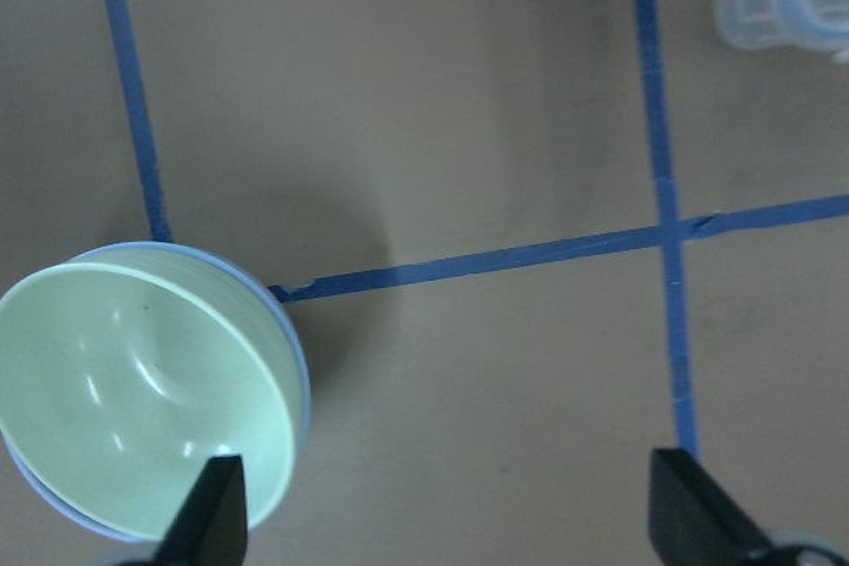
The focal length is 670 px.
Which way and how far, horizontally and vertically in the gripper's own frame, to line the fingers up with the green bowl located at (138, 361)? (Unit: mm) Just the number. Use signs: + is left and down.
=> (+137, +26)
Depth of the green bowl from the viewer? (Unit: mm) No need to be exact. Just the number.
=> 325
